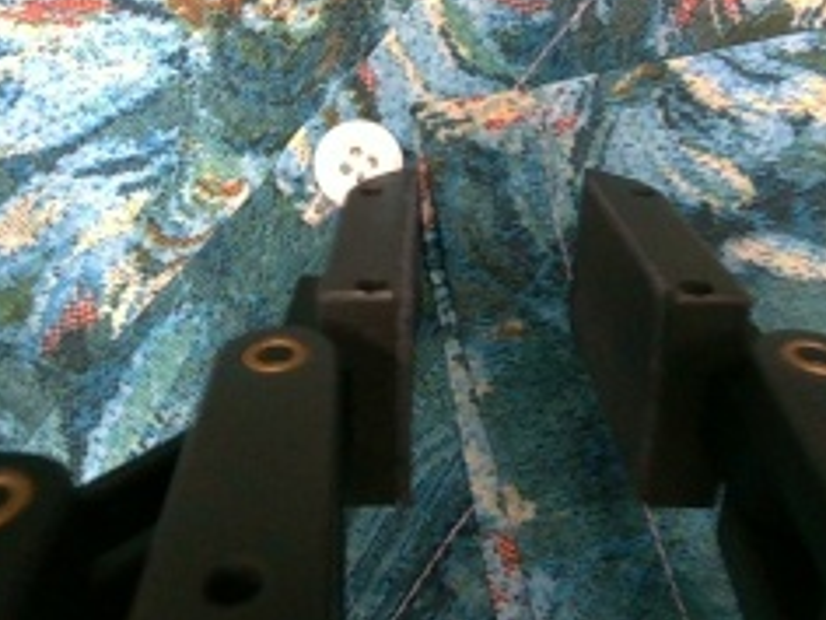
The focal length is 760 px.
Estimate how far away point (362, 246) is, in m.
0.08
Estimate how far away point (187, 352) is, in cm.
10.6
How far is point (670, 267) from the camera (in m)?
0.07
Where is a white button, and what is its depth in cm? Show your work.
Location: (358, 155)
Edge pixels: (317, 179), (388, 134)
Apparent size = √((388 - 317)² + (179 - 134)²) = 84 px
True size ≈ 1.2 cm
Depth = focal length · true size / apparent size = 760 · 1.2 / 84 = 10.9 cm
